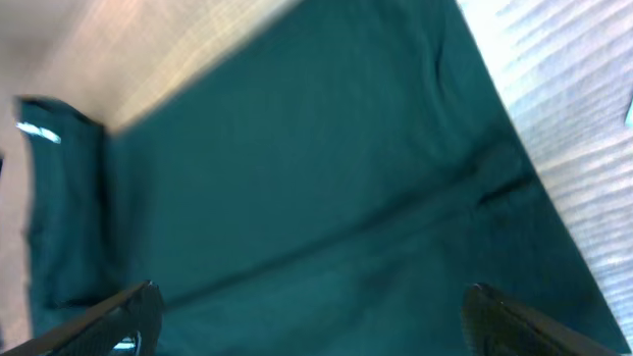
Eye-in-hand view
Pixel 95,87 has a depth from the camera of 36.5 centimetres.
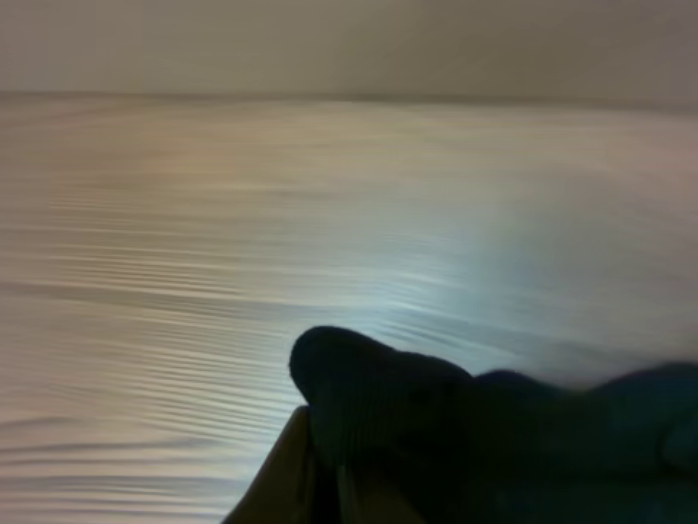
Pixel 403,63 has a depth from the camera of 31.2 centimetres.
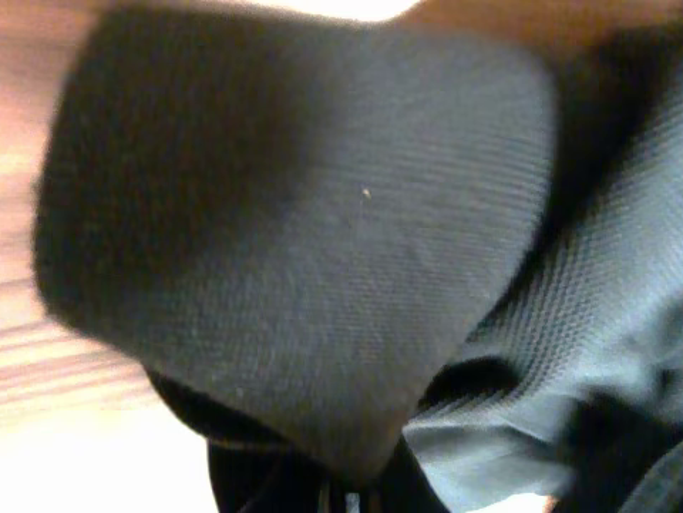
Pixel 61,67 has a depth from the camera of 8.1 centimetres.
